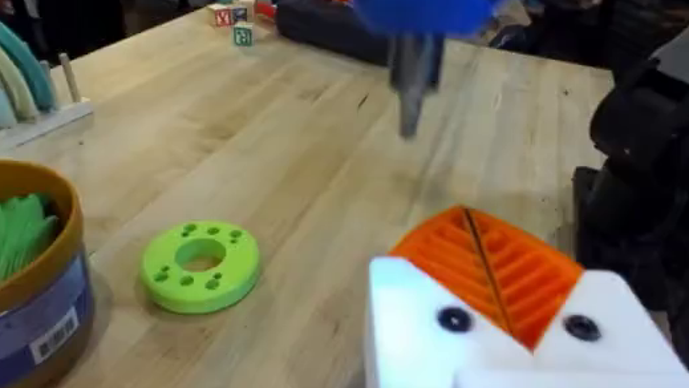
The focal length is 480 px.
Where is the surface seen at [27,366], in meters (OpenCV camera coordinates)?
(-0.175, 0.095, 0.268)

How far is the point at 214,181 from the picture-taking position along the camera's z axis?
1.600ft

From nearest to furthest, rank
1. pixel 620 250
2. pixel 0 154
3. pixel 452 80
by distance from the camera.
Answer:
1. pixel 620 250
2. pixel 0 154
3. pixel 452 80

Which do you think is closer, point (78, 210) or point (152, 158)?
point (78, 210)

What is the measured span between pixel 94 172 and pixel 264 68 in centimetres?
32.9

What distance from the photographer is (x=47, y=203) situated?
1.045 feet

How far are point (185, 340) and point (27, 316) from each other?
0.103 metres

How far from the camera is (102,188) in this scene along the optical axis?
1.528 feet

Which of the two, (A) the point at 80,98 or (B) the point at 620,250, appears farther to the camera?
(A) the point at 80,98

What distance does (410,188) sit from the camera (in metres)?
0.505

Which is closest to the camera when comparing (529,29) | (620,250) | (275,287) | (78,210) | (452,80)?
(78,210)

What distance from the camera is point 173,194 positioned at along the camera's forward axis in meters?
0.464

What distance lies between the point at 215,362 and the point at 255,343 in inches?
1.13

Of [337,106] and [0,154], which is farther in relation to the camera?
[337,106]

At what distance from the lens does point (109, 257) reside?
1.287 feet

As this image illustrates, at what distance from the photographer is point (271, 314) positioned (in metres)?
0.355

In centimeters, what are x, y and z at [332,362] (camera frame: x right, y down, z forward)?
(-0.8, 11.4, 32.6)

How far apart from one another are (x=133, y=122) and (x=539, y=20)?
1819mm

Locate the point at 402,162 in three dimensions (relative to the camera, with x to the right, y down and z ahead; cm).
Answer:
(6.6, -3.5, 54.4)

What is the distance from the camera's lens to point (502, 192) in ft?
1.679

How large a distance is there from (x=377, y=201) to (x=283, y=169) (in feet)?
0.358

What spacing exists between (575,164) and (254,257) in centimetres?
40.6

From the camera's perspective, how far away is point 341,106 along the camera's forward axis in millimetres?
650
